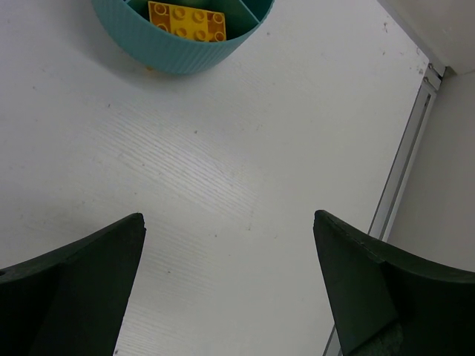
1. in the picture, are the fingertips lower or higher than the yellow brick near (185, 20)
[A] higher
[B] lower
B
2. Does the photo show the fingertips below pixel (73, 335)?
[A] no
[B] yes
A
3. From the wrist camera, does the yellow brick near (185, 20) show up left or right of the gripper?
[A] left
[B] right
A
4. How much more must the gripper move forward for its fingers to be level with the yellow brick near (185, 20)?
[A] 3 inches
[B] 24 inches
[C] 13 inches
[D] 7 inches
D
